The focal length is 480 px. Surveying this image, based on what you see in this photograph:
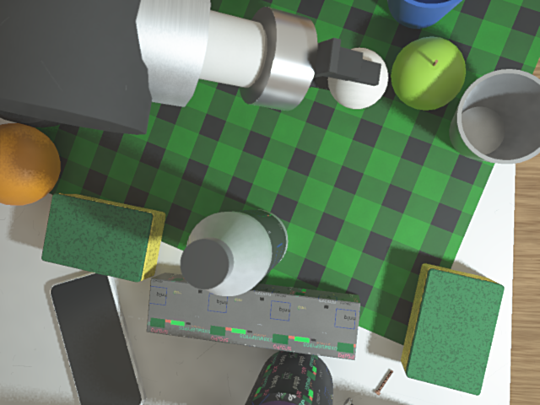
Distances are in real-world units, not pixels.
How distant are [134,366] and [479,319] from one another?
32.5cm

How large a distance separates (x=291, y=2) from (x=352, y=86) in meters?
0.174

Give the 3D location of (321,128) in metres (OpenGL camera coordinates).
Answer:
(0.049, 0.070, -0.453)

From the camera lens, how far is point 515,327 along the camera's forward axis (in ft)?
3.321

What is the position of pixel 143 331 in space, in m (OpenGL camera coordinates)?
(-0.128, -0.130, -0.480)

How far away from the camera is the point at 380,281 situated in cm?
44.5

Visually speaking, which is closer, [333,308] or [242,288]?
[242,288]

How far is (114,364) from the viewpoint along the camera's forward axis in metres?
0.476

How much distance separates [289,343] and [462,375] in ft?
0.480

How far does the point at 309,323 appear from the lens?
41.8 centimetres

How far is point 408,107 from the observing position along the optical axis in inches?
17.38

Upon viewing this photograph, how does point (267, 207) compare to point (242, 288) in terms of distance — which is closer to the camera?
point (242, 288)

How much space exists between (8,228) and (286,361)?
1.059ft

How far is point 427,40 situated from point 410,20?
34mm

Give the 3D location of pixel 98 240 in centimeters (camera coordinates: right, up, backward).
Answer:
(-16.0, -3.6, -44.4)

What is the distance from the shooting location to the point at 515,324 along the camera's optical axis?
3.320 feet

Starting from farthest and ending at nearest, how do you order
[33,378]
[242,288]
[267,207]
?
[33,378]
[267,207]
[242,288]

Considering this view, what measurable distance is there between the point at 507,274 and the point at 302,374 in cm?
20.6

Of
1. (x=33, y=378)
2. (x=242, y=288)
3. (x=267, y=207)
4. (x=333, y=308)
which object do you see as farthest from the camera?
(x=33, y=378)

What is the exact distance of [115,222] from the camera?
17.40 inches

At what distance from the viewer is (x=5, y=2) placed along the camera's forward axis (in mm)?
213

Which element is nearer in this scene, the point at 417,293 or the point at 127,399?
the point at 417,293

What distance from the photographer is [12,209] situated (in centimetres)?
50.1
